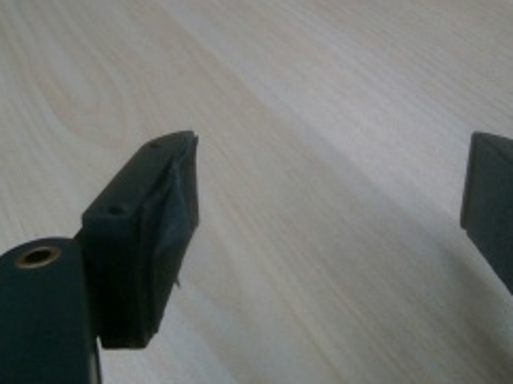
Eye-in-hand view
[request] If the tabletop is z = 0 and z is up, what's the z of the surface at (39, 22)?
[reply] 0 mm
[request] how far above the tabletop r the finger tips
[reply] 31 mm
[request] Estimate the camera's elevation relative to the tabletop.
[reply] 134 mm
